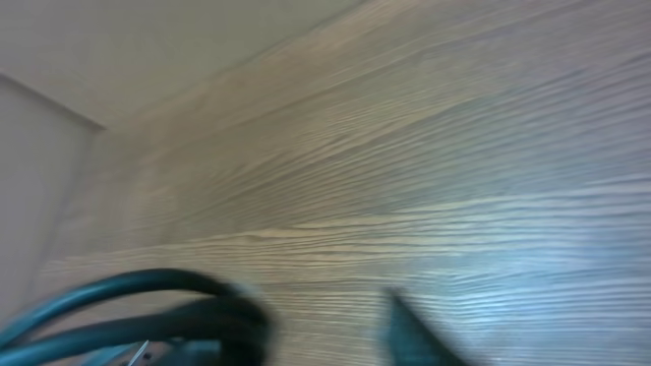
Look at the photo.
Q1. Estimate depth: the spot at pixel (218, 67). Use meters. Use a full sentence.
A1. From where the picture was taken, the spot at pixel (218, 67) is about 0.707 m away.

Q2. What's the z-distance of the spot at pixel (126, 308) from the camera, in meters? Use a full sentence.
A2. As far as I can tell, the spot at pixel (126, 308) is 0.551 m from the camera.

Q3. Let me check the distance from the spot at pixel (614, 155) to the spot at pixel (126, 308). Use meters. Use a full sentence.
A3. A straight line from the spot at pixel (614, 155) to the spot at pixel (126, 308) would be 0.684 m long.

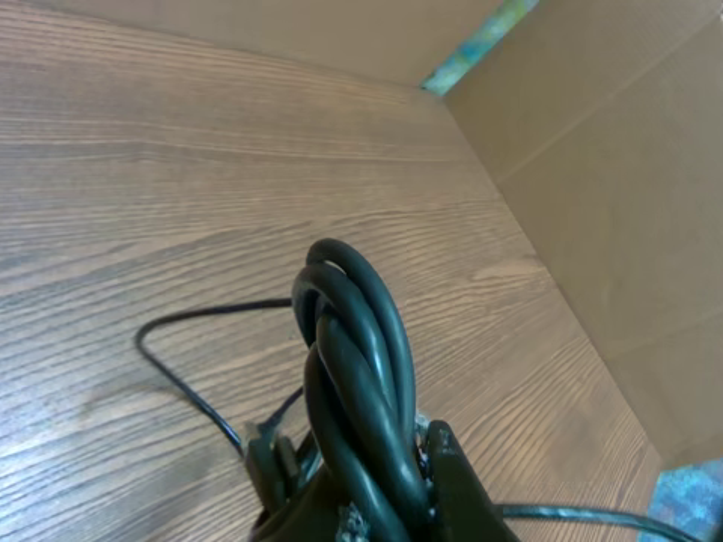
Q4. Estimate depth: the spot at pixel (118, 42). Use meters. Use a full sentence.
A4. From where the picture was taken, the spot at pixel (118, 42) is about 0.511 m away.

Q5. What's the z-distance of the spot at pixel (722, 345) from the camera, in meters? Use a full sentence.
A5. As far as I can tell, the spot at pixel (722, 345) is 0.711 m from the camera.

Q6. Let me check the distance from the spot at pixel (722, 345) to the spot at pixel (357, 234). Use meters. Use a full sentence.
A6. A straight line from the spot at pixel (722, 345) to the spot at pixel (357, 234) would be 0.603 m long.

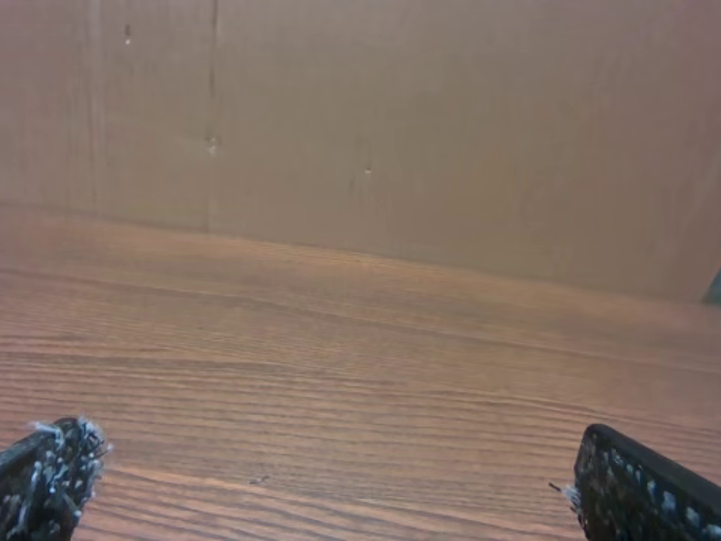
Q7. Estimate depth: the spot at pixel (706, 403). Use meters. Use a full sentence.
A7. From where the picture was taken, the spot at pixel (706, 403) is about 0.452 m away.

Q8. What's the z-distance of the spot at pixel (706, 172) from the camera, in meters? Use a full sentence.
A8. As far as I can tell, the spot at pixel (706, 172) is 0.593 m from the camera.

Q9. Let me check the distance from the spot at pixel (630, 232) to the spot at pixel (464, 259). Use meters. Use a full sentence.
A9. A straight line from the spot at pixel (630, 232) to the spot at pixel (464, 259) would be 0.208 m long.

